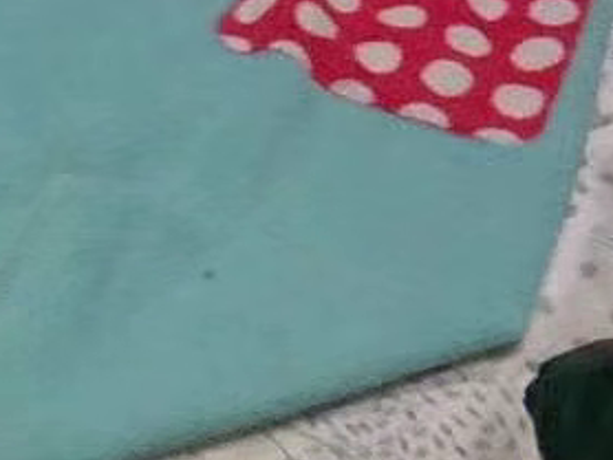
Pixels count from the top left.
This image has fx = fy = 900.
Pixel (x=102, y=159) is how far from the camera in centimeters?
30.4

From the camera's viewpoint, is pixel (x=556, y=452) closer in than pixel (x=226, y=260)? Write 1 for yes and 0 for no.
1

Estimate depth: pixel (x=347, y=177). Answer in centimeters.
31.9

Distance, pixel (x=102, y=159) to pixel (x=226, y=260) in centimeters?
6.0

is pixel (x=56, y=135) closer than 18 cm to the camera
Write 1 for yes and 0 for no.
0

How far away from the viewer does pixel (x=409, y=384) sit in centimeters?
27.1

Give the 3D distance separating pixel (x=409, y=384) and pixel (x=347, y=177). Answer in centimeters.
8.2

